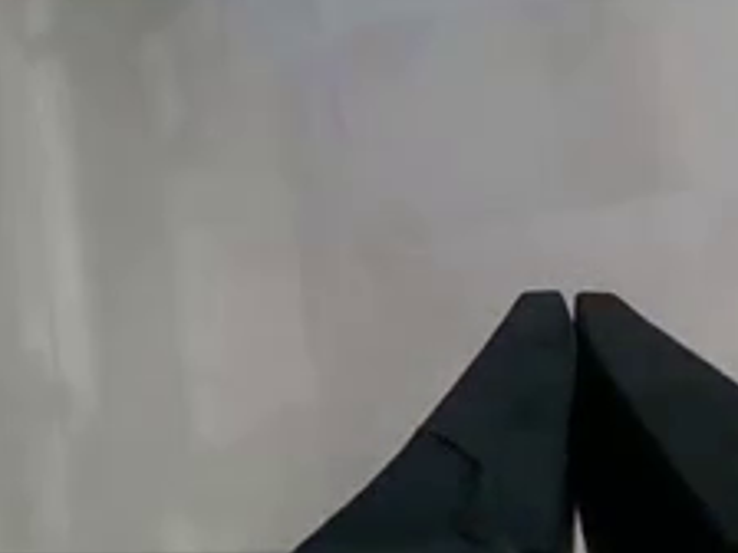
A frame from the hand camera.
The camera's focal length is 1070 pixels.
Relative to the camera, the point at (271, 57) sits at a depth of 0.48 m.
The camera's distance to the point at (571, 215) comes out to 0.48 m.
The point at (215, 380) is at a depth of 0.46 m.
From where the picture was taken, the point at (683, 205) is about 0.49 m away.
Measured point to point, the point at (215, 380) and the point at (683, 317) are 0.21 m apart.
The camera's distance to the point at (11, 185) comes out to 0.47 m.
